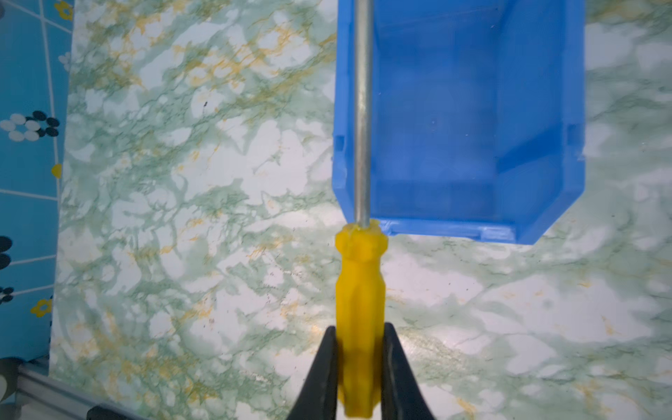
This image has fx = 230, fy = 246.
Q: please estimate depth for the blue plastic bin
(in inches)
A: approximately 10 inches
